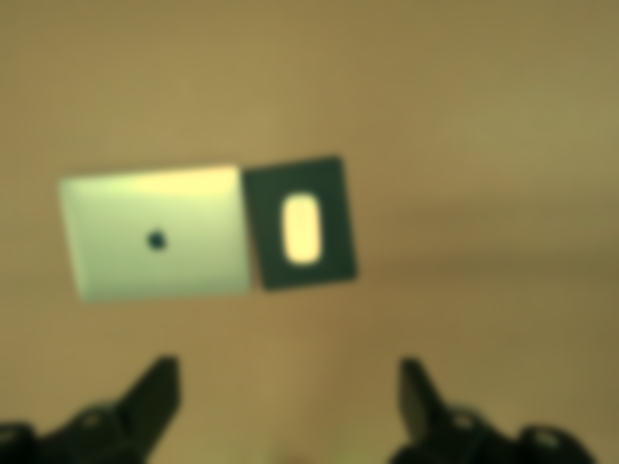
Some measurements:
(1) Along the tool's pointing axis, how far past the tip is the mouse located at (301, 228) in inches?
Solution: Around 17.5 inches
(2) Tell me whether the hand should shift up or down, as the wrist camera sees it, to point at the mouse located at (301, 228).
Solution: Up
